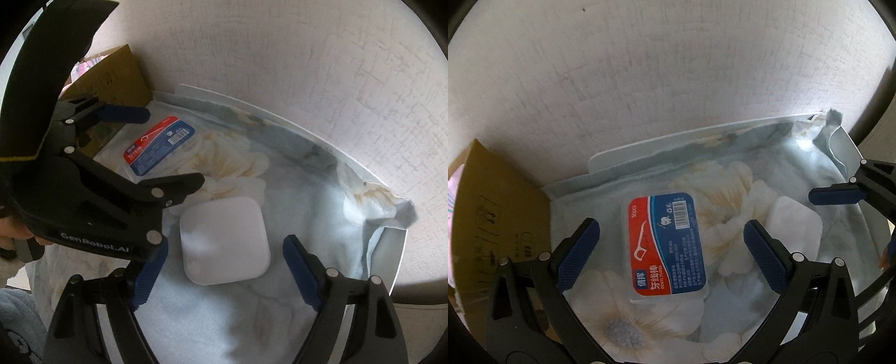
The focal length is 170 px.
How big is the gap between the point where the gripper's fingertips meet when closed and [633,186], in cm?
5.6

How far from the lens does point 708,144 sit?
0.583 ft

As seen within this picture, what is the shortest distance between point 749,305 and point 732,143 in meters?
0.159

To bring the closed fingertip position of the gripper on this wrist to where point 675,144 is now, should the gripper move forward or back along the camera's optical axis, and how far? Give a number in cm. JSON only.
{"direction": "forward", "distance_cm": 4.6}

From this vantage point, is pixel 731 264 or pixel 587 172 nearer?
pixel 731 264

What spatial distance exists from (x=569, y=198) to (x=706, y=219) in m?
0.138

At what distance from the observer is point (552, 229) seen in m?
0.142

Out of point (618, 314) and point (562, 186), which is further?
point (562, 186)

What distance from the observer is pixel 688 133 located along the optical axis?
0.175 metres

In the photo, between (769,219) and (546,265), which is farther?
(769,219)

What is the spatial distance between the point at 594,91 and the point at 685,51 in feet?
0.259

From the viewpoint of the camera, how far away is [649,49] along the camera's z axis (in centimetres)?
9.9

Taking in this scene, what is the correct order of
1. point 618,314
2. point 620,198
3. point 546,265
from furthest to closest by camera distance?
point 620,198
point 618,314
point 546,265

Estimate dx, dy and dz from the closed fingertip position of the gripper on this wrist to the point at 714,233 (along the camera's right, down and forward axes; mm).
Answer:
(36, 7, 3)

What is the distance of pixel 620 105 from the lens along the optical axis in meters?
0.134

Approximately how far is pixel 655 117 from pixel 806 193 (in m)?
0.175

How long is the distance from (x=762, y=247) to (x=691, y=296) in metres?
0.066

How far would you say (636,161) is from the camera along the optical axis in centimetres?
17.4

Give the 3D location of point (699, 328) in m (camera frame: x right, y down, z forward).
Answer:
(0.022, 0.111, 0.095)

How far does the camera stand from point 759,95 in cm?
16.2

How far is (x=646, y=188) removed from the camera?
160 mm

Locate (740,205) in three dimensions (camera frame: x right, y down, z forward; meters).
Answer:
(0.062, 0.020, 0.145)

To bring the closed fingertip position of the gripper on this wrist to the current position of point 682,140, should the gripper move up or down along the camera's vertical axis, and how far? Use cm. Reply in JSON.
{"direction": "up", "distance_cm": 7.9}

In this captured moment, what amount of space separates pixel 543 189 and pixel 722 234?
20.0cm

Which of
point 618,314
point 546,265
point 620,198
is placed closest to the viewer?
point 546,265

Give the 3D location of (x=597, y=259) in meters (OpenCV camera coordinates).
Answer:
(-0.063, 0.066, 0.128)

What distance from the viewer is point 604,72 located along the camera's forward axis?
0.104 metres
